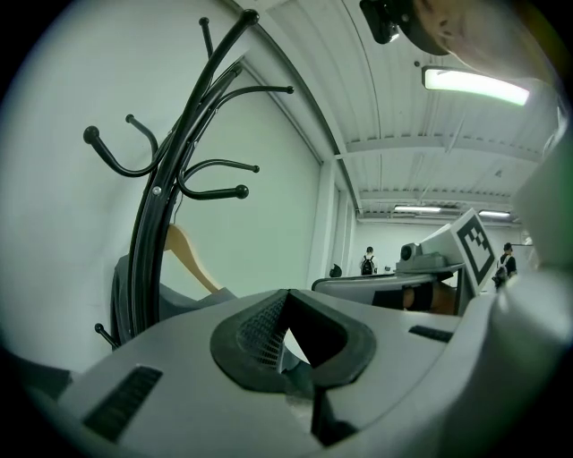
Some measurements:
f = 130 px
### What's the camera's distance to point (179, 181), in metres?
0.170 metres

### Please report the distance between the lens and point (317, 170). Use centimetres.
176.8 centimetres

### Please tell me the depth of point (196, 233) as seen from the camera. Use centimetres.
58.0 centimetres

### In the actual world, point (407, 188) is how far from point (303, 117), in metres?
2.914 metres

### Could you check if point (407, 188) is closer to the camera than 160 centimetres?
no

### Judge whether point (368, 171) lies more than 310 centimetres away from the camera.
no

